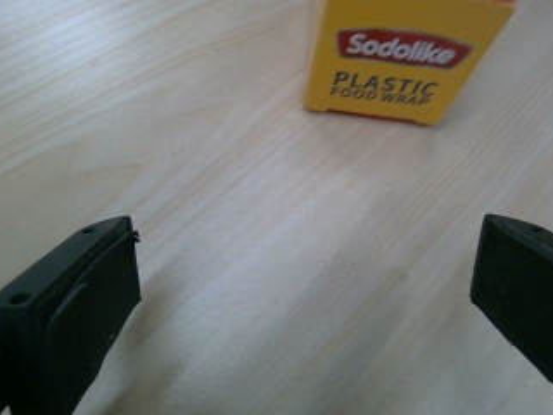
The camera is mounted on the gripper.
Q: I need to know: is the spot at (x=184, y=306) over 3.2 inches from the camera? Yes or no?
A: yes
Q: what depth is the spot at (x=23, y=201) at
Reply in plain English.
A: The distance between the lens and the spot at (x=23, y=201) is 4.9 inches.
Q: From where this photo was taken, how far away is the spot at (x=422, y=230)? Reply in plain English.
A: The scene depth at the spot at (x=422, y=230) is 5.2 inches.
Q: what is distance of the spot at (x=367, y=192) to the camera
Reply in plain English.
A: In this image, the depth of the spot at (x=367, y=192) is roughly 5.4 inches.
